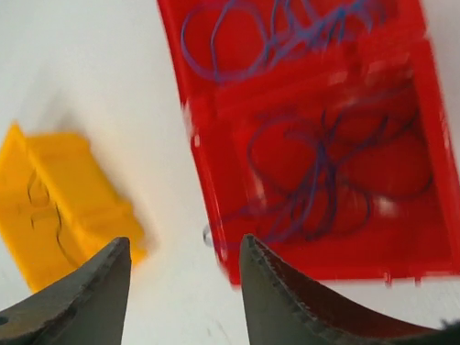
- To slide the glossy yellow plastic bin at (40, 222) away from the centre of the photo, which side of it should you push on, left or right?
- right
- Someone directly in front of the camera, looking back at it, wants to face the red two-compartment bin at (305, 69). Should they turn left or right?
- left
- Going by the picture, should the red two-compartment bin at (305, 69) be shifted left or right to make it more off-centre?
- right
